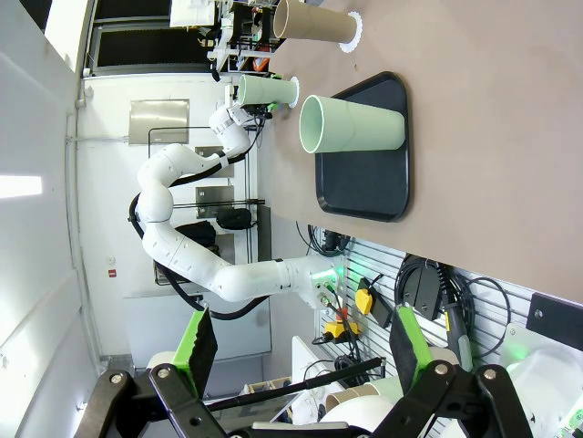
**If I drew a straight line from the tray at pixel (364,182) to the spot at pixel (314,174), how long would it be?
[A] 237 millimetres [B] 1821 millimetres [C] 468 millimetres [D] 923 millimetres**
[A]

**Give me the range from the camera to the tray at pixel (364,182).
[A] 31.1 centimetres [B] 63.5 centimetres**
[B]

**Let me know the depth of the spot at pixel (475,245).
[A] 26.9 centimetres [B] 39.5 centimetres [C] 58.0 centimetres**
[B]

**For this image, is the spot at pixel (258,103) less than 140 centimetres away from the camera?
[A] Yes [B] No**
[A]

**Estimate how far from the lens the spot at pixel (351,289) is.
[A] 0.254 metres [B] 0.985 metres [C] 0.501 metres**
[B]

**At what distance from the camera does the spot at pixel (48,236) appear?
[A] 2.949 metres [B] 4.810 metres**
[A]

